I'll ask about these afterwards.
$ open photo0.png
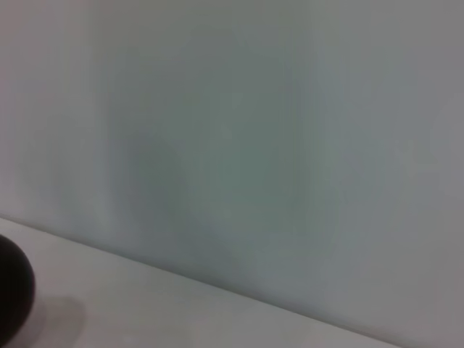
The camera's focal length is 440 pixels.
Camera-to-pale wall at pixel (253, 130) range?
39.7 centimeters
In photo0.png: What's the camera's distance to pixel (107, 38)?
45.2 centimeters
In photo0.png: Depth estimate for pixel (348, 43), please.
32.8 centimeters
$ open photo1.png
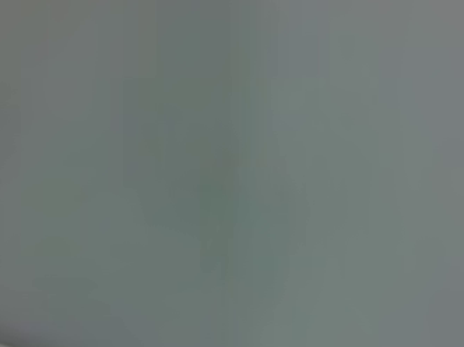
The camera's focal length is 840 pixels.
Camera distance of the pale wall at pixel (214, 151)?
39.1 centimeters
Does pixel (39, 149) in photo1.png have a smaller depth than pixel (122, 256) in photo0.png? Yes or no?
yes
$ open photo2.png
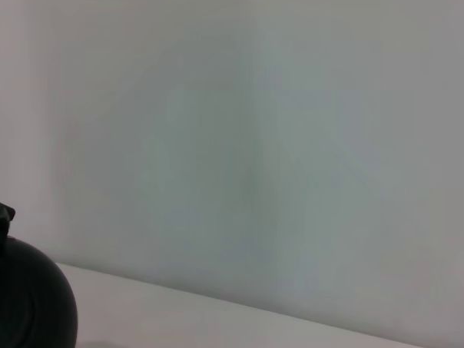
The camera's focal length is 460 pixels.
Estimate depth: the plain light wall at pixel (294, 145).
38.3 centimeters
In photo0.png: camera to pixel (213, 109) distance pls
41.2 centimeters
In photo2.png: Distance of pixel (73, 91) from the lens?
47.2 centimeters
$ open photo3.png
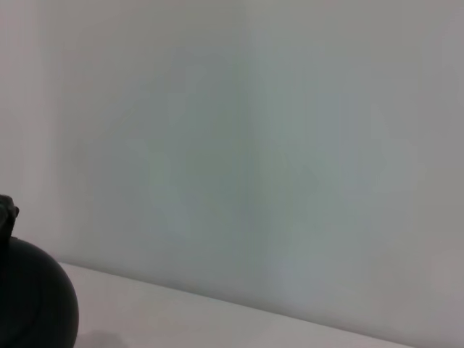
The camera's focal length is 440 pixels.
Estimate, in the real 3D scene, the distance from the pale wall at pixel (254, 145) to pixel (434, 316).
21.2 centimeters
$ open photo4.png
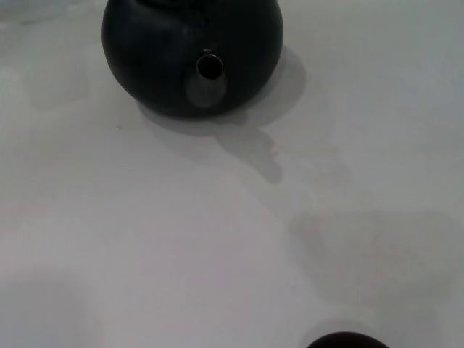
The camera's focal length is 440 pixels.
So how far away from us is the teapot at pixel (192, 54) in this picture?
27.7 centimeters
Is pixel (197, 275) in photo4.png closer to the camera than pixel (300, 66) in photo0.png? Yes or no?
yes
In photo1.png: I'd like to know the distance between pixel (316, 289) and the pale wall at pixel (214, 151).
8.0 centimeters
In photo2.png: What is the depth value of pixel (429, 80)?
32.1 centimeters
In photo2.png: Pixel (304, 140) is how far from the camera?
37.7 centimeters
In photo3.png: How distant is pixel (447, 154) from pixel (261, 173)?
15.4 centimeters
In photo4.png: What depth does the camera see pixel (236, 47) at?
28.6 centimeters
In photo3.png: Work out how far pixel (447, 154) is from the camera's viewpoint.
32.8 centimeters
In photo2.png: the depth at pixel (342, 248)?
39.6 centimeters
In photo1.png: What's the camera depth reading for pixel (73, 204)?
43.8 centimeters
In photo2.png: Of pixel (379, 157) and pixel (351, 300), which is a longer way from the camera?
pixel (351, 300)
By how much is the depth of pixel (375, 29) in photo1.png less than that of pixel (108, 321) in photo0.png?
9.4 centimeters
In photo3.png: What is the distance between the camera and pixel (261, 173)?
40.3 centimeters
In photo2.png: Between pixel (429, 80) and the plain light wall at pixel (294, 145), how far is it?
11.2 centimeters
